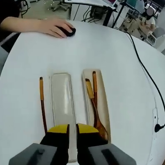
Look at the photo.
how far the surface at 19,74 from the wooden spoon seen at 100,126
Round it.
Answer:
26 cm
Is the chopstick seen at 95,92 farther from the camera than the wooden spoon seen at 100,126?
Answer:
yes
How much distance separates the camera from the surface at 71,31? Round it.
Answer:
29 cm
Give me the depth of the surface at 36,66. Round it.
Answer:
23 cm
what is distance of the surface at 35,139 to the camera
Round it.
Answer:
15 cm
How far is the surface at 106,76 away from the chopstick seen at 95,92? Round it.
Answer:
7 cm
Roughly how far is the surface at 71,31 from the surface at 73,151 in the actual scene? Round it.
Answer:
38 cm
